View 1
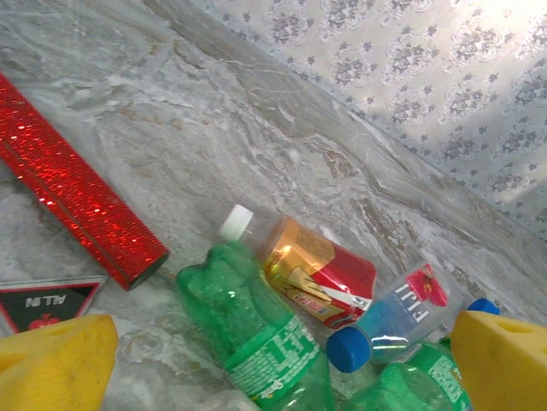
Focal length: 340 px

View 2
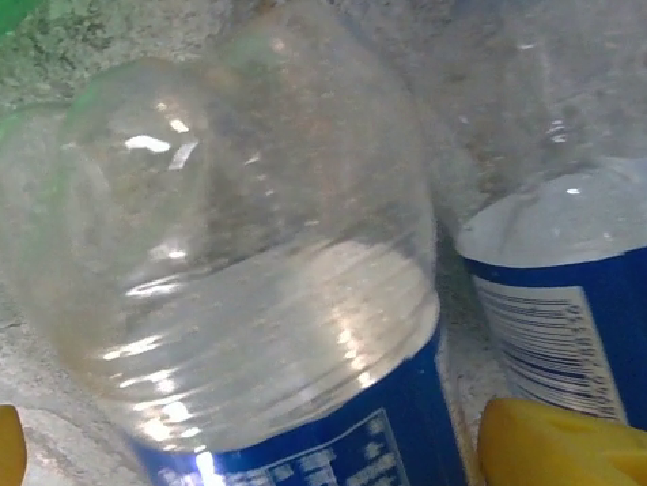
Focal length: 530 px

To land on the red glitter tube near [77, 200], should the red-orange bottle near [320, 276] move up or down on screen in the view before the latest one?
Up.
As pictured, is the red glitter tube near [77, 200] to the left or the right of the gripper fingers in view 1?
Left.
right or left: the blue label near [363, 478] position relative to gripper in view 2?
Right.
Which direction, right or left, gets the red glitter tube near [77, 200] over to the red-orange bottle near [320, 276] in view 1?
Right.
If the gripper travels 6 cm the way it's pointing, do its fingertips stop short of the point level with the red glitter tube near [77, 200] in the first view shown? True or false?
True.
